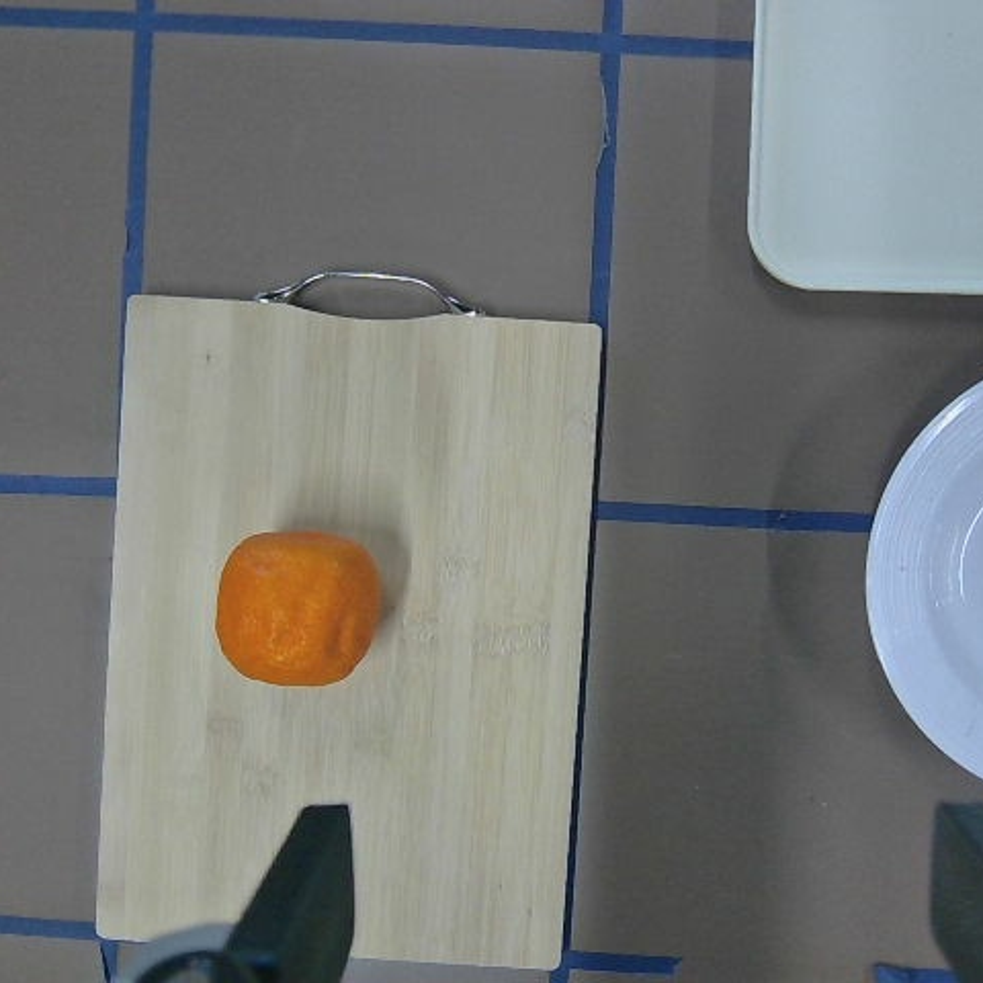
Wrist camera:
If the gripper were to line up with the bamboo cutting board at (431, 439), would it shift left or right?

left

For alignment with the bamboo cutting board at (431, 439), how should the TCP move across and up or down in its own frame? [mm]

left: 79, up: 49

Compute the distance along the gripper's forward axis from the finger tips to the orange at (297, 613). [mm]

257

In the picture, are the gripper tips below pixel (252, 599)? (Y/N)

Y

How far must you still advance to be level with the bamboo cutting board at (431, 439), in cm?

33.5

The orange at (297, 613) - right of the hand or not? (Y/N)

N

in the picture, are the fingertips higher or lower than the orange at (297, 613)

lower

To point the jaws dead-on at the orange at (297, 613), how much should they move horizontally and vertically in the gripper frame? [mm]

left: 129, down: 24

